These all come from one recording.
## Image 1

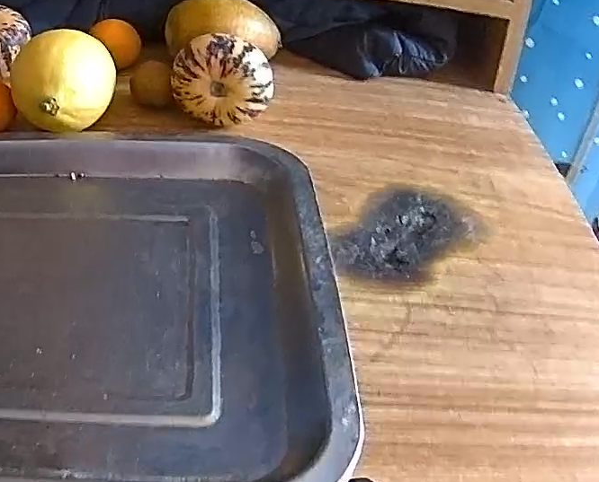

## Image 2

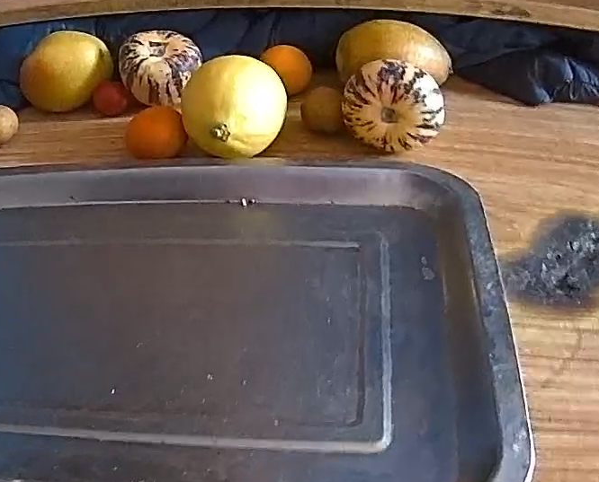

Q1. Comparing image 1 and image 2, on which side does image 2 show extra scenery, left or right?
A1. Left

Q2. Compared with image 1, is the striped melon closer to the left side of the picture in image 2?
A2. No

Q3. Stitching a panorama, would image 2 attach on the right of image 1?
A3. No

